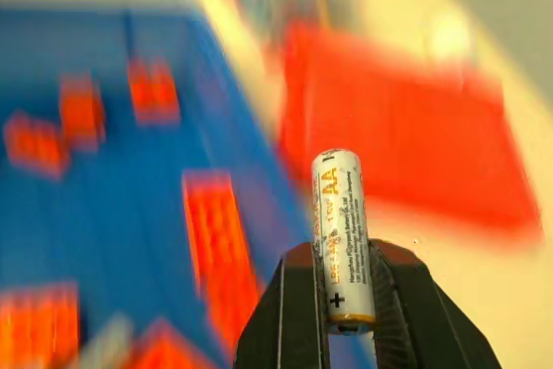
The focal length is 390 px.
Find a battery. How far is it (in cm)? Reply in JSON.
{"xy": [341, 239], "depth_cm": 9.1}
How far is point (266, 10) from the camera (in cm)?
34.9
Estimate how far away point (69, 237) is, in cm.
21.9
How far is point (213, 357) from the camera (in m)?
0.198
